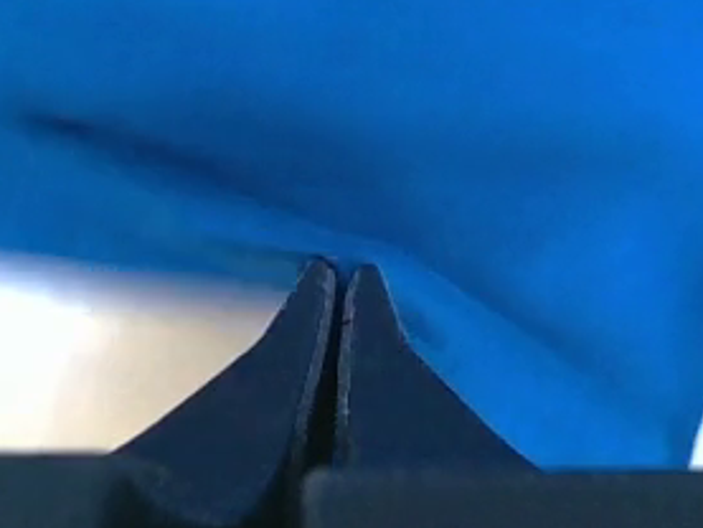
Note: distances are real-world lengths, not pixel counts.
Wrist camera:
Any idea how far the point at [689, 90] is from the point at [41, 44]? Roughly is fine. Reply in plain English.
Answer:
It comes to 155 mm.
Estimate how far from the lens the point at [501, 140] is. Roughly is fine. Reply in plain English.
Answer:
Close to 238 mm.
How far into the scene is the point at [689, 90], counting from the camera? Roughly is fine. Reply in plain English.
Answer:
The camera is 241 mm from the point at [689, 90].
Distance of the point at [41, 44] from the lens? Roughly is fine. Reply in plain English.
Answer:
That's 222 mm.
How far into the scene is the point at [661, 110], counting from the camera? Roughly is fine. Reply in plain English.
Answer:
The camera is 241 mm from the point at [661, 110].
